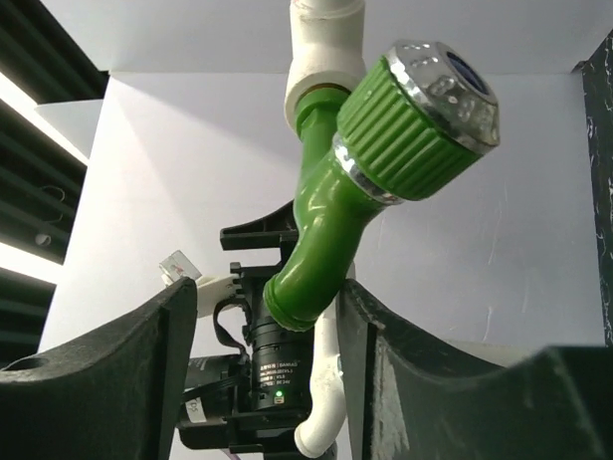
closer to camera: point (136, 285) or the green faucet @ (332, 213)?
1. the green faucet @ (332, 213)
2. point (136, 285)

1

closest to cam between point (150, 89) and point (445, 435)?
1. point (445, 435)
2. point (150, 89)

1

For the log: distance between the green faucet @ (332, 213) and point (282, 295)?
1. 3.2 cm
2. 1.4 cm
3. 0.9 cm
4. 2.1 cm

1

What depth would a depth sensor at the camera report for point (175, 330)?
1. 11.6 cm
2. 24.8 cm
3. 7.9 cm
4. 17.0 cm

1

